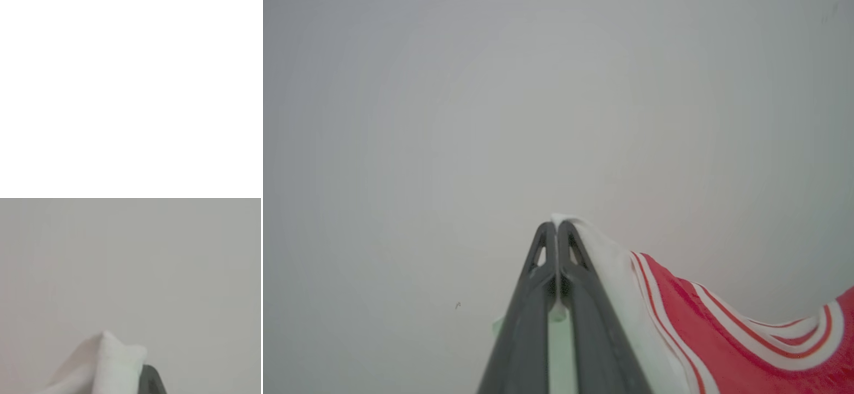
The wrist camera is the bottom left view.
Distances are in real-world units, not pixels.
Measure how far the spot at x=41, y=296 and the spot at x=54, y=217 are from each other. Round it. 0.10 metres
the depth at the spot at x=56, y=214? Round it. 0.38 metres
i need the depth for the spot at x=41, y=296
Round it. 0.39 metres
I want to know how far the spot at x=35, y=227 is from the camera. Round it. 0.38 metres
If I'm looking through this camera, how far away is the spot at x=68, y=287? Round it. 0.38 metres
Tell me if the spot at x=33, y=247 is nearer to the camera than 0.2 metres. no
